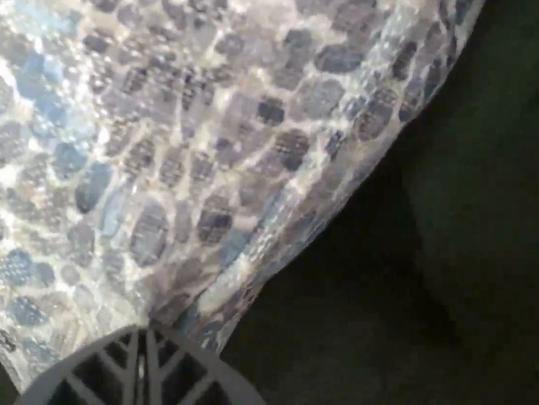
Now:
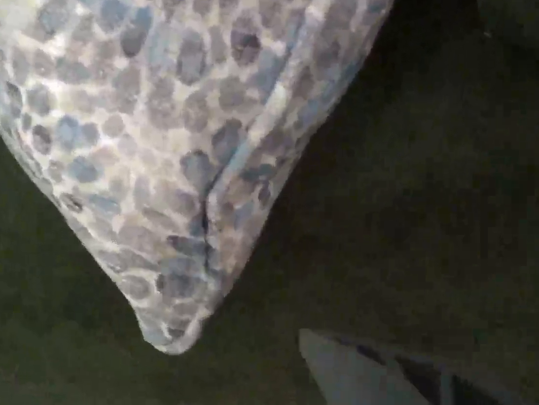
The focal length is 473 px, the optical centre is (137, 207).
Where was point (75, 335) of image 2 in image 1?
out of view
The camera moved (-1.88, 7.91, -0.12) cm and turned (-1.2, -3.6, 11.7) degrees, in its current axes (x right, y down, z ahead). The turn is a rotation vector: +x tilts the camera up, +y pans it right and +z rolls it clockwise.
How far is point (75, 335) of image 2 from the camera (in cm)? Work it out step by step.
Match in image 1: out of view, so can't triangulate
Depth ≈ 30.4 cm
